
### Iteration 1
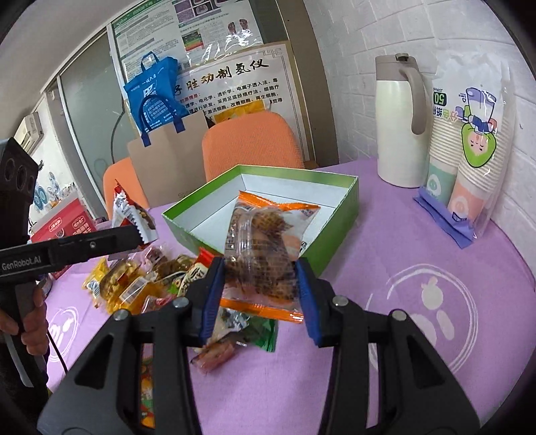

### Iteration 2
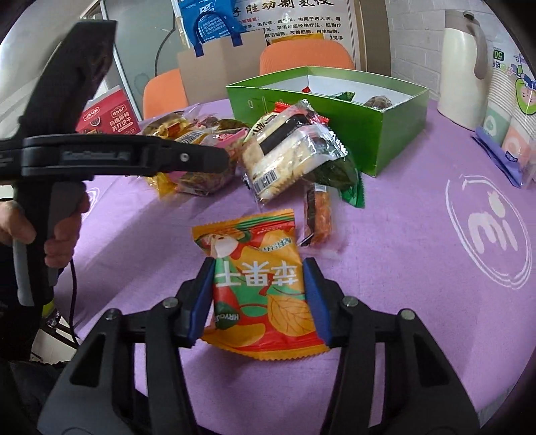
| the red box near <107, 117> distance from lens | 0.412 metres. |
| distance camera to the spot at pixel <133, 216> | 0.212 metres. |
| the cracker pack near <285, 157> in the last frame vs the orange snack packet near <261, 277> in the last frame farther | The cracker pack. |

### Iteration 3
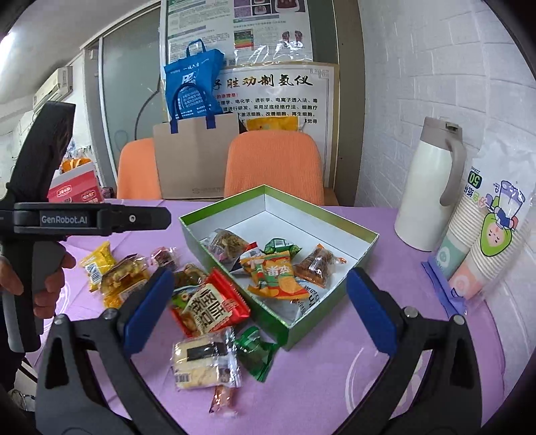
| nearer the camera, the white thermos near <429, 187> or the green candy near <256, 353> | The green candy. |
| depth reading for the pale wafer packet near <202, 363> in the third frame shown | 0.166 metres. |

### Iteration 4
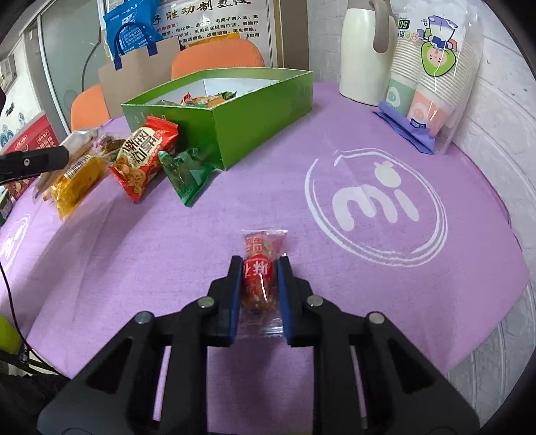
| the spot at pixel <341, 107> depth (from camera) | 0.316 metres. |
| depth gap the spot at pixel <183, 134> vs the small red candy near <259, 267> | 0.101 metres. |

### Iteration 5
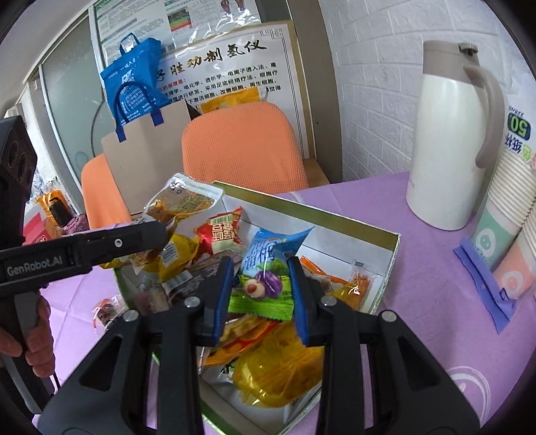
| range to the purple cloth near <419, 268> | 0.185 metres. |
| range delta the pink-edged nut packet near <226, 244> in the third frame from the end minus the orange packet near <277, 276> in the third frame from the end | 0.071 metres. |
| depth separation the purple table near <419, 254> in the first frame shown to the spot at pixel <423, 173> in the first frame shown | 0.064 metres. |
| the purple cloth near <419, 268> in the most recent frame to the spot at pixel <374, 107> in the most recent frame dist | 0.520 metres. |
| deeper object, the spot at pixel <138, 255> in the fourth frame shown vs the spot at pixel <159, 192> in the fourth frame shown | The spot at pixel <159, 192> in the fourth frame shown. |
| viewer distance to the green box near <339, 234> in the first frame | 0.257 metres. |
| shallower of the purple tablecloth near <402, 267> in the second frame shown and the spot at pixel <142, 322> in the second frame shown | The spot at pixel <142, 322> in the second frame shown. |
